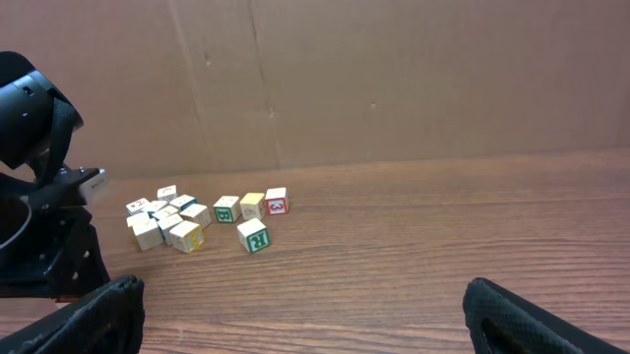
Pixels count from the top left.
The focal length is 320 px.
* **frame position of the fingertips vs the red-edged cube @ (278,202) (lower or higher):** lower
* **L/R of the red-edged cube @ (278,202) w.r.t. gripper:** left
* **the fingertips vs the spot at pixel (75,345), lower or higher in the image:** higher
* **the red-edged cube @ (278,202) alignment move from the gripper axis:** left 5.4 cm; down 16.6 cm
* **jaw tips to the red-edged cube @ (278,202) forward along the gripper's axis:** 35.2 cm
